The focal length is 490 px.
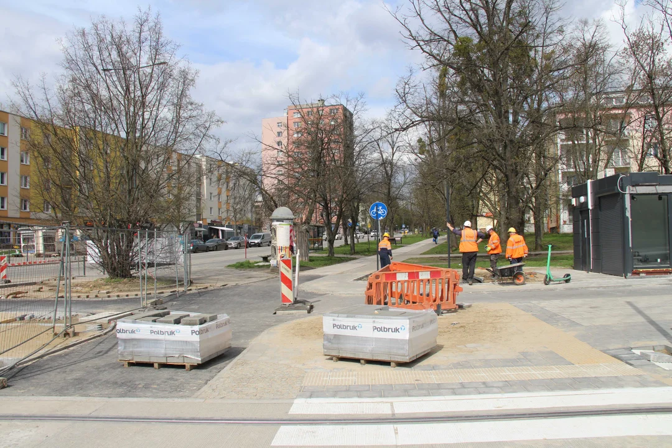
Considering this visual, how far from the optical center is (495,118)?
76.5 feet

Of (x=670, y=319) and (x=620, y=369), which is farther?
(x=670, y=319)

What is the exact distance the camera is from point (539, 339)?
8023 mm

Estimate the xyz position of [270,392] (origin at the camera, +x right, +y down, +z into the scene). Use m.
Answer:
(-0.80, 2.07, 5.99)

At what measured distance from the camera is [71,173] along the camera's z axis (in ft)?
56.6

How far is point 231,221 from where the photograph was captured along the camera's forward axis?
253 feet

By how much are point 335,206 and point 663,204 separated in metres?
20.5

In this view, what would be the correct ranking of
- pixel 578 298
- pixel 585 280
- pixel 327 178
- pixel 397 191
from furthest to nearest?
pixel 397 191, pixel 327 178, pixel 585 280, pixel 578 298

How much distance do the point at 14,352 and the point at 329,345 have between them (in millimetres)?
5394

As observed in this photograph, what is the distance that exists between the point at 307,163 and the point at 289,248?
16761 millimetres

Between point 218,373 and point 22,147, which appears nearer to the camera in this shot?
point 218,373

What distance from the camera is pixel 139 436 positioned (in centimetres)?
473

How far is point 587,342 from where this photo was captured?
777cm

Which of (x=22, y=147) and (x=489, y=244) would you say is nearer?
(x=489, y=244)

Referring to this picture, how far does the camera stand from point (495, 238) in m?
15.2

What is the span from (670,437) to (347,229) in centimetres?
4934

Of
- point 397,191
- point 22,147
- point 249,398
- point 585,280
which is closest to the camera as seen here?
point 249,398

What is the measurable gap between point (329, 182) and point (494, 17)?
12553 millimetres

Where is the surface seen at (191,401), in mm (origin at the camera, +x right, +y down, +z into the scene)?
(-1712, 2105, 5816)

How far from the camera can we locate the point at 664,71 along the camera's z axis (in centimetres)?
2455

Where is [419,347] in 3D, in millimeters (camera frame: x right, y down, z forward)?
(1165, 1733, 6863)

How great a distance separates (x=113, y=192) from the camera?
683 inches

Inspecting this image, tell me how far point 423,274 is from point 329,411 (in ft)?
19.6
